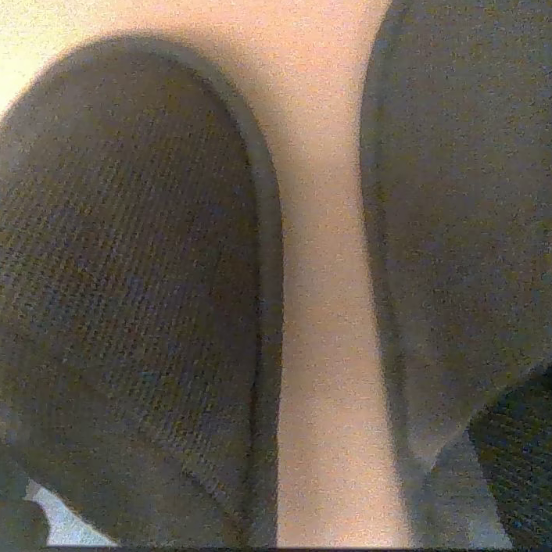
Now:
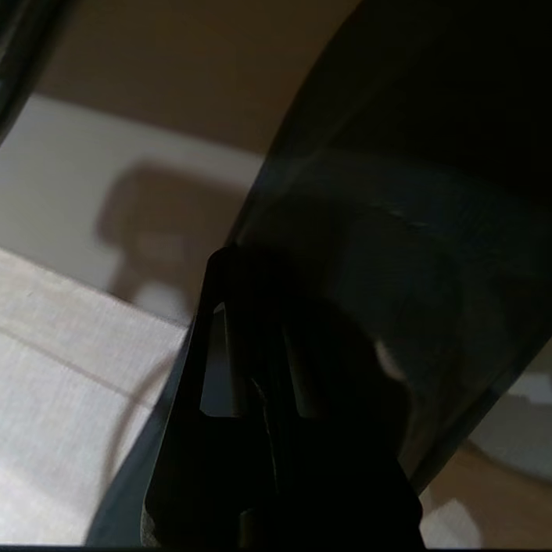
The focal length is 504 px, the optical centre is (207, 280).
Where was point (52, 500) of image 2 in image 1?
out of view
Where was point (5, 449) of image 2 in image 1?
out of view
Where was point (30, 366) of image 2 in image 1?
out of view
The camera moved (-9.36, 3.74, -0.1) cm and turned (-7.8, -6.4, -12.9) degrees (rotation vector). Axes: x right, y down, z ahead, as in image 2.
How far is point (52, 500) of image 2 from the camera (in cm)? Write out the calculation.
Match in image 1: out of view, so can't triangulate
Depth: about 27.7 cm
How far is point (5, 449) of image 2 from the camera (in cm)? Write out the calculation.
Match in image 1: out of view, so can't triangulate
Depth: about 29.2 cm
